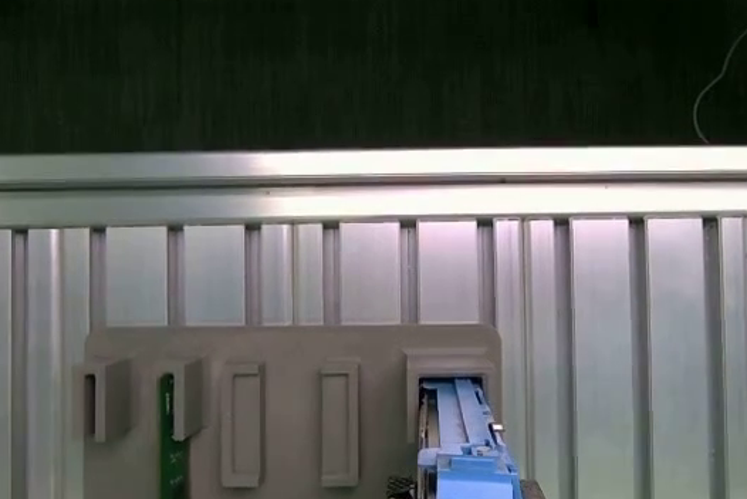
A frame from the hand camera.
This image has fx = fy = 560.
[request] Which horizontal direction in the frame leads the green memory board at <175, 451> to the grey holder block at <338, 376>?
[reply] Right
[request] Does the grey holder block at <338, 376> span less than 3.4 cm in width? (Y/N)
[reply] Y
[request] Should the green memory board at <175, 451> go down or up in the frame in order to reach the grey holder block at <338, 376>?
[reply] Up
